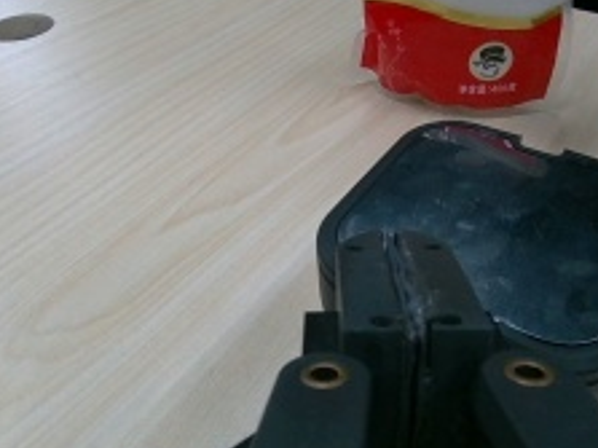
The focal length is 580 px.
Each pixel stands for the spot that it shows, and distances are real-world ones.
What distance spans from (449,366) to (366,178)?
8.3 cm

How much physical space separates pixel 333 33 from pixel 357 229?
13.12 inches

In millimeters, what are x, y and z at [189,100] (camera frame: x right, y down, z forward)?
(-67, -76, 366)

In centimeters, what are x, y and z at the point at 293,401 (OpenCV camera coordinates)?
(-0.1, 2.0, 6.6)

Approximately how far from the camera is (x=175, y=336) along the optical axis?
0.230 meters

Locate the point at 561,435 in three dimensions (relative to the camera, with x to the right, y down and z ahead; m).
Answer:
(0.027, 0.022, 0.058)

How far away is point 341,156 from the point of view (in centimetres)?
31.5

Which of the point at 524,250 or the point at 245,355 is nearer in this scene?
the point at 524,250

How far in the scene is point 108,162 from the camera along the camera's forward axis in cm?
32.1

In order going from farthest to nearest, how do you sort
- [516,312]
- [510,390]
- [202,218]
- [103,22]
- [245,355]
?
[103,22]
[202,218]
[245,355]
[516,312]
[510,390]

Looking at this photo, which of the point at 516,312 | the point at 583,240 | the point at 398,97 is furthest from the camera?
the point at 398,97

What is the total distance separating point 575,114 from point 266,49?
210mm

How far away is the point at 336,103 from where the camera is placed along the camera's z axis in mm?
357

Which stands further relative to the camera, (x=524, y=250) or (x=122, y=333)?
(x=122, y=333)

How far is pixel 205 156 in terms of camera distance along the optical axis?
12.64 inches

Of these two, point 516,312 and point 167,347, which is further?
point 167,347

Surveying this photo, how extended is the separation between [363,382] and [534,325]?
4.9cm

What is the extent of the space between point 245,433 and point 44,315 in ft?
0.334

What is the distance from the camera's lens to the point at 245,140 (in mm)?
331

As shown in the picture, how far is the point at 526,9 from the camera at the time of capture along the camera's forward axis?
0.932ft

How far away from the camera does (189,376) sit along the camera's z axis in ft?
0.708

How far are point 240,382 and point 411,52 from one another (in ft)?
0.674

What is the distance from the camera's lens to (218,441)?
19.6cm
